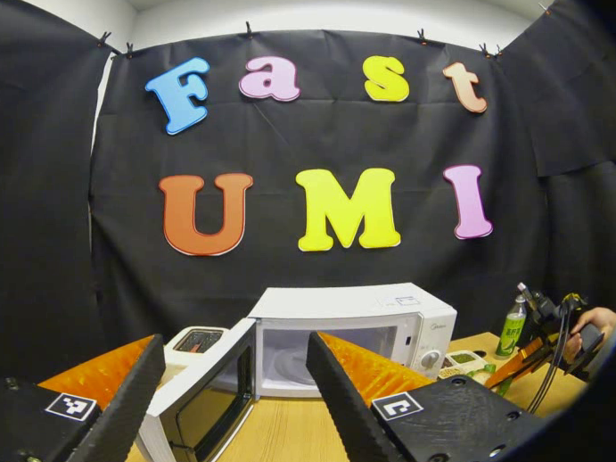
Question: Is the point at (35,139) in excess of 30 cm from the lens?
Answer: Yep.

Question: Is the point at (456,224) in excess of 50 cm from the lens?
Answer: Yep.

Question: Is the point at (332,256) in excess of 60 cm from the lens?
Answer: Yep.

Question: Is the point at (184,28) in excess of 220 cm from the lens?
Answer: Nope.

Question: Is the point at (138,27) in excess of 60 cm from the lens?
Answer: Yep.

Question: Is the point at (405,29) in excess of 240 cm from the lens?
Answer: Nope.

